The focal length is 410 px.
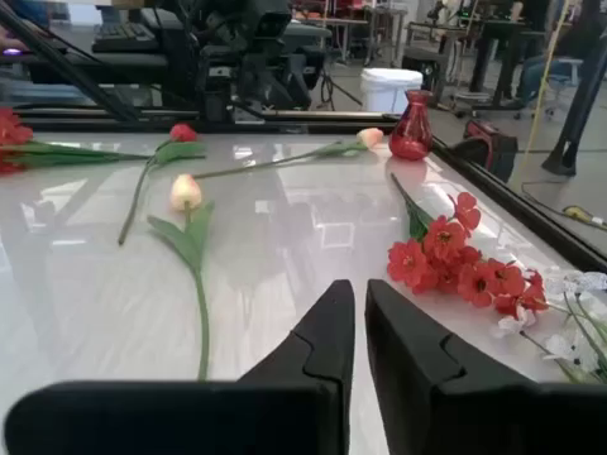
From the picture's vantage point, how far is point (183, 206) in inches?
17.68

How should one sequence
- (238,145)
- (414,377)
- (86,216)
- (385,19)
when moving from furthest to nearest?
(385,19)
(238,145)
(86,216)
(414,377)

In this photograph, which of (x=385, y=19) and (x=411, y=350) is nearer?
(x=411, y=350)

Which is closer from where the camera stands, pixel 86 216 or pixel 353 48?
pixel 86 216

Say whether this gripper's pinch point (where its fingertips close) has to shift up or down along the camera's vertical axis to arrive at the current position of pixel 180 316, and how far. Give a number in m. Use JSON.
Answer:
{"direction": "down", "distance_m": 0.049}

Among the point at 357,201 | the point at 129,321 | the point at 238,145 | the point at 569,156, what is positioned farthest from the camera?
the point at 569,156

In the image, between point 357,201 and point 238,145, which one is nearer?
point 357,201

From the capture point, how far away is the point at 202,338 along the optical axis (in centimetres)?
29.5

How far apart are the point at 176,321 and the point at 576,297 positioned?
0.34 metres

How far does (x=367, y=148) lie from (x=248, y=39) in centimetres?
26.1

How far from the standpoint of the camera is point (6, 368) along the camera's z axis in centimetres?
26.5

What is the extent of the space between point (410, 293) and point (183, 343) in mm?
188

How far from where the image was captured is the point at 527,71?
12.818 ft

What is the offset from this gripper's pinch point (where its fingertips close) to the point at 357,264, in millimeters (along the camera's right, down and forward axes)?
(35, 16, 275)

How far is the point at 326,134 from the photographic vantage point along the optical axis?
73.7 cm

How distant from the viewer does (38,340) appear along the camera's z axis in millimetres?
285

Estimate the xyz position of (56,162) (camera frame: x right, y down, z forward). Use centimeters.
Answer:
(-32.6, -8.6, 55.1)

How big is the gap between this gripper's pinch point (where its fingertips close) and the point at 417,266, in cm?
23.7

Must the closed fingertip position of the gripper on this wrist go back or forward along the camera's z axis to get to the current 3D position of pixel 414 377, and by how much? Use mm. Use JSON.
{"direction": "back", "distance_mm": 46}

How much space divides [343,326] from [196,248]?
322 millimetres

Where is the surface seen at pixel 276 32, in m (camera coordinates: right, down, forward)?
(-0.034, -0.246, 0.515)

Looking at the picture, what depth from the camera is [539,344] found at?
0.30 m

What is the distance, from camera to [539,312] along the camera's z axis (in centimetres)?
33.4

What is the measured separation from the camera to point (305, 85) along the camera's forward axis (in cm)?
54.2

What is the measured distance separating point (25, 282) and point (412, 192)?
428 millimetres

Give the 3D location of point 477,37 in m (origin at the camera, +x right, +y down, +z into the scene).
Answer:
(1.745, -1.909, 3.990)

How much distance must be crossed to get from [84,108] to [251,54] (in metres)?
0.39
